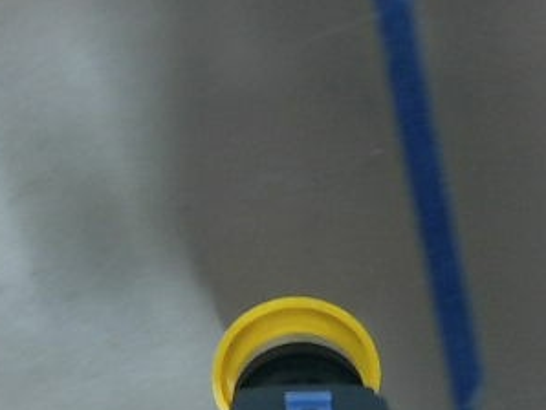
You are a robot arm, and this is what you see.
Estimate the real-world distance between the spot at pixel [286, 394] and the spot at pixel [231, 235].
Close to 7.8 centimeters.
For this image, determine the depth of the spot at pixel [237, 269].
23.5 centimeters.
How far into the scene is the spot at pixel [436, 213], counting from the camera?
Its depth is about 23.8 centimeters.
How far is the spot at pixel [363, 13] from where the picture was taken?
About 22.3 centimeters.
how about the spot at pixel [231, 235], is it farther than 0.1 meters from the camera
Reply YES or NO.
YES
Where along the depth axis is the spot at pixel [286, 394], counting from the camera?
About 16.1 centimeters.
